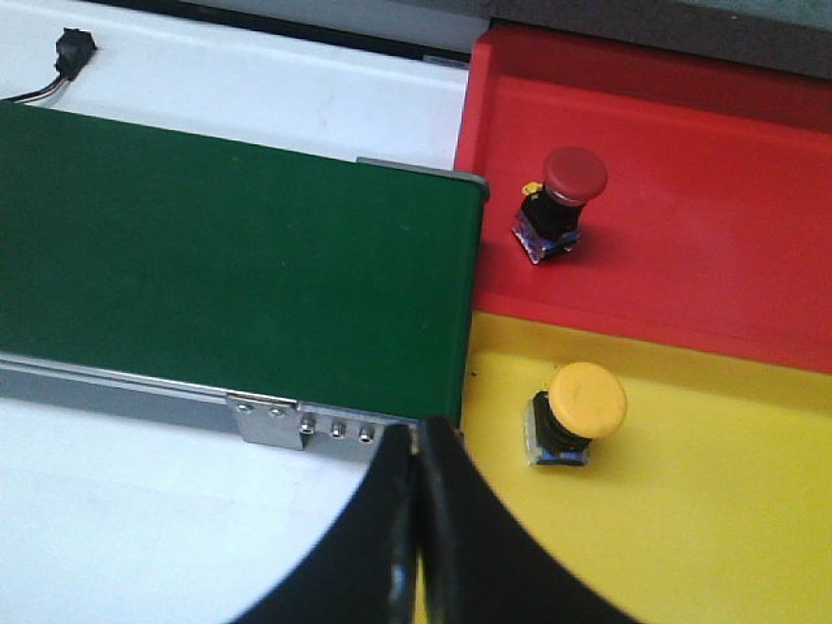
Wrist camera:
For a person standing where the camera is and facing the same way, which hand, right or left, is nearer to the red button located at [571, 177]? right
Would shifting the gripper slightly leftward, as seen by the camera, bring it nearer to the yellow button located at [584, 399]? no
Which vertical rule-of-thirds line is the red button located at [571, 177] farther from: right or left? left
